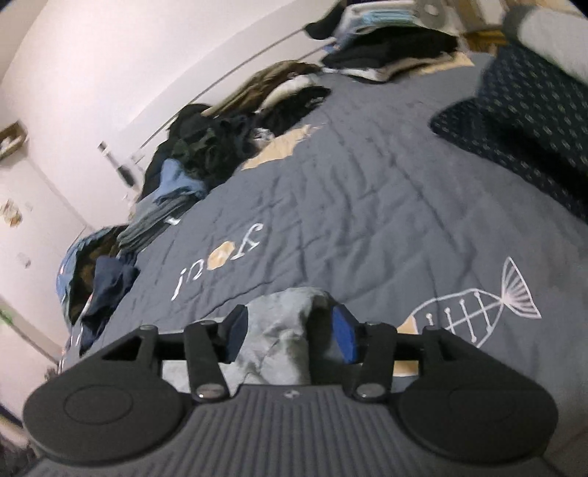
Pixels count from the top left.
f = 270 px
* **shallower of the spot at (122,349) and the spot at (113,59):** The spot at (122,349)
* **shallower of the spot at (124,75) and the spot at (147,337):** The spot at (147,337)
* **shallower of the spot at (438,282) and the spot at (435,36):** The spot at (438,282)
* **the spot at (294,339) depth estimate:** 19.1 centimeters
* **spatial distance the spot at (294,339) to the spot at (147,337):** 13.1 centimeters
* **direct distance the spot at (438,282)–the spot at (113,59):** 208.9 centimeters
